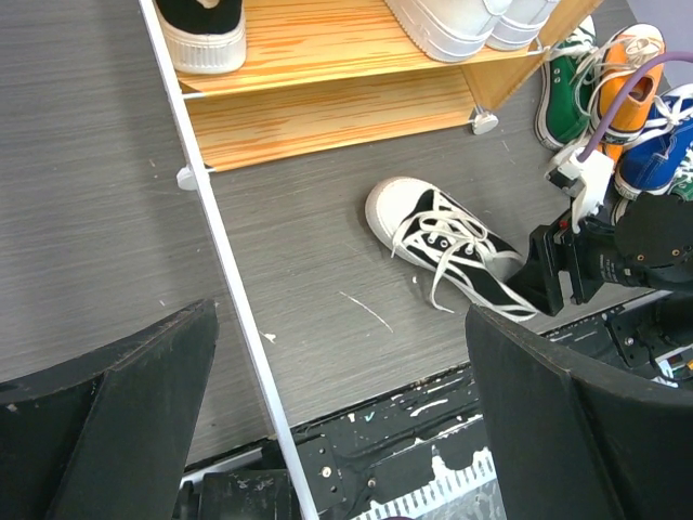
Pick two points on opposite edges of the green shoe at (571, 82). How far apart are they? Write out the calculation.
Physical size: about 7.2 cm
Endpoints: (543, 79), (592, 85)
Size in pixels = sqrt((592 - 543)^2 + (85 - 79)^2) = 49 px
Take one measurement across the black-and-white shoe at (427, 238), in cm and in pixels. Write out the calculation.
Physical size: about 23.5 cm
Endpoints: (371, 191), (524, 319)
Size in pixels = sqrt((524 - 371)^2 + (319 - 191)^2) = 199 px
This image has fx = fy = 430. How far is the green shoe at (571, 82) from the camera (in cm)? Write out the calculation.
Depth = focal length * physical size / size in pixels = 430 * 7.2 / 49 = 63.2 cm
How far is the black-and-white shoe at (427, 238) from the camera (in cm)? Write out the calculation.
Depth = focal length * physical size / size in pixels = 430 * 23.5 / 199 = 50.8 cm
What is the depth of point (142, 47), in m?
0.526
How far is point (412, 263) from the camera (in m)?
0.536
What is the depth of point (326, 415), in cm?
46.7
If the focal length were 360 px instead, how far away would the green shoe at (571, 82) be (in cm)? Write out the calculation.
Depth = focal length * physical size / size in pixels = 360 * 7.2 / 49 = 52.9 cm
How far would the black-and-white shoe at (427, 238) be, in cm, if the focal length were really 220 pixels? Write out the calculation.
Depth = focal length * physical size / size in pixels = 220 * 23.5 / 199 = 26.0 cm
